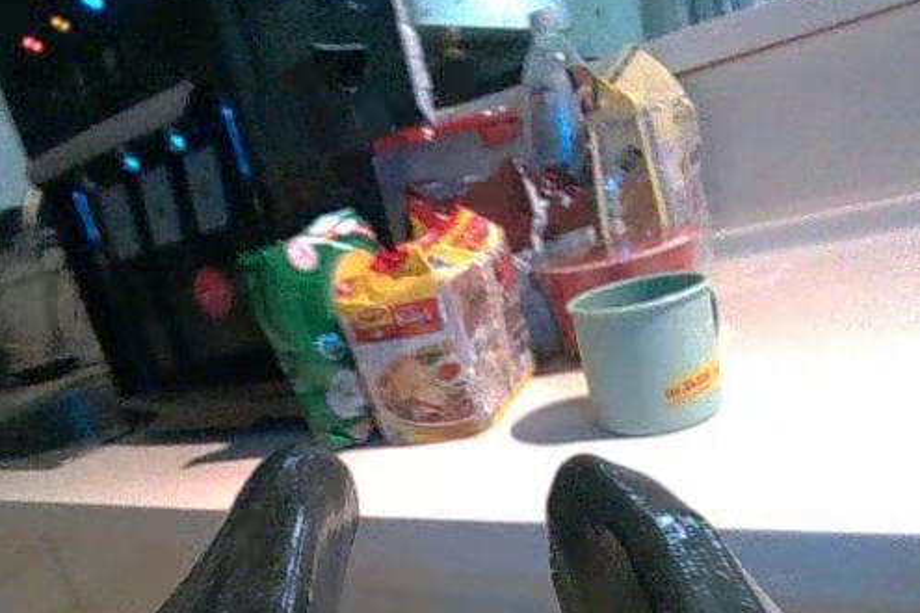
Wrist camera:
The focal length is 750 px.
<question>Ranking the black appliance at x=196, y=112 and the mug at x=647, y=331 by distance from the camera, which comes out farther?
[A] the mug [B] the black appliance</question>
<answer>[B]</answer>
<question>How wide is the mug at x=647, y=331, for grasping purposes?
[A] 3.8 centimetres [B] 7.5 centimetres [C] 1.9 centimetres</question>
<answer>[B]</answer>
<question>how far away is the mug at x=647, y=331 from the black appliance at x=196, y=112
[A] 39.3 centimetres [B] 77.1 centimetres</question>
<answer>[A]</answer>
